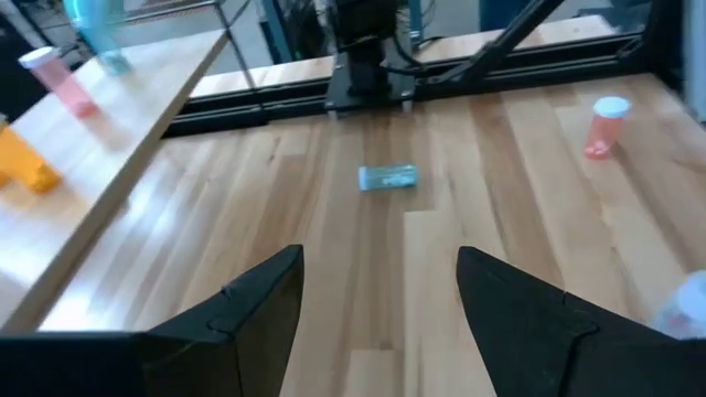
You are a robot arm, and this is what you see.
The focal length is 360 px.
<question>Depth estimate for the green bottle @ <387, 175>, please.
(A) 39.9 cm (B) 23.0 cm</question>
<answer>A</answer>
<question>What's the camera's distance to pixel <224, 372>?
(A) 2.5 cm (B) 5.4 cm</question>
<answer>B</answer>
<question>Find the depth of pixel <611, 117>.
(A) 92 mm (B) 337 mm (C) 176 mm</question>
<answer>B</answer>
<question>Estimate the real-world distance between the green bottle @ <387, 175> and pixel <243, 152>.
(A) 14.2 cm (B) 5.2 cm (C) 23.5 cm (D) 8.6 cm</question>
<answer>C</answer>
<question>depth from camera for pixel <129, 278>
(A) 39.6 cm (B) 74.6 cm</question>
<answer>A</answer>
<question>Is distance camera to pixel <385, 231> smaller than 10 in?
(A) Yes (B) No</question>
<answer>B</answer>
